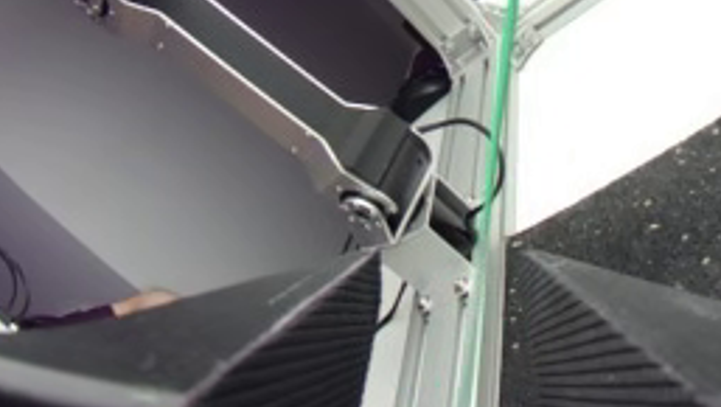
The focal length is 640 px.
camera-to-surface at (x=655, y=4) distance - 24.0 inches
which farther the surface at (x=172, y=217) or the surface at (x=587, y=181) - The surface at (x=172, y=217)
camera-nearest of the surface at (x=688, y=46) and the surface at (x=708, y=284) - The surface at (x=708, y=284)
